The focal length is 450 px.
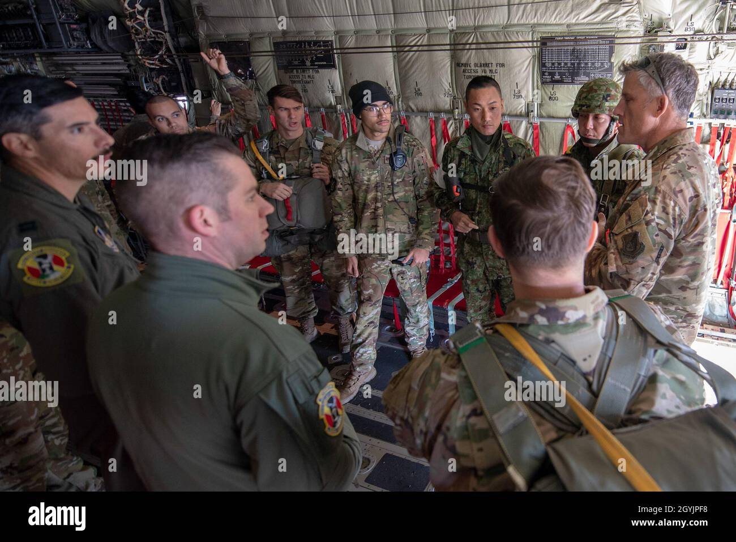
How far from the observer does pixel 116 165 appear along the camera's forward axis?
75.4 inches

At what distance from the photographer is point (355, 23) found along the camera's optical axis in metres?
5.33

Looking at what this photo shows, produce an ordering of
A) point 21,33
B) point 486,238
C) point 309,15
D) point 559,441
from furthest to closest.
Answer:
point 21,33 → point 309,15 → point 486,238 → point 559,441

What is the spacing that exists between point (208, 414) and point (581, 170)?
1256 millimetres

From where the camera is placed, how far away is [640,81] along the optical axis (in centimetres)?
224

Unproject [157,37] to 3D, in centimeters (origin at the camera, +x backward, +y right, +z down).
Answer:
(-670, -315, -349)

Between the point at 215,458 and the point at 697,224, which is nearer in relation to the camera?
the point at 215,458

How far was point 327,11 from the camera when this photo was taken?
17.9ft

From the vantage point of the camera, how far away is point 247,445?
125 centimetres

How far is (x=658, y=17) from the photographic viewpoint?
372cm

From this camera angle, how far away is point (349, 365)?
13.5ft

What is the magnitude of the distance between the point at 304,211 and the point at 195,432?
2888 millimetres

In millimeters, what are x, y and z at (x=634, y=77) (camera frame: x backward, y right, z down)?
(-2283, 1365, -988)

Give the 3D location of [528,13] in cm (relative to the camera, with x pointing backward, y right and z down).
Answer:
(-428, 154, -246)

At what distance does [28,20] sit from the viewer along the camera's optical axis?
24.6ft

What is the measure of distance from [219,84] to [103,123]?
2.76 m

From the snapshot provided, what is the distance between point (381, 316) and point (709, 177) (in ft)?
10.7

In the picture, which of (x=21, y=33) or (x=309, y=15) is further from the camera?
(x=21, y=33)

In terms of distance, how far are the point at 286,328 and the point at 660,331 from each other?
3.52ft

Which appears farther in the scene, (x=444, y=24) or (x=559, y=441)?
(x=444, y=24)

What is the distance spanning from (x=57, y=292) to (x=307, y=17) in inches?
200

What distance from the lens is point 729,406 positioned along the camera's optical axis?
1050 mm
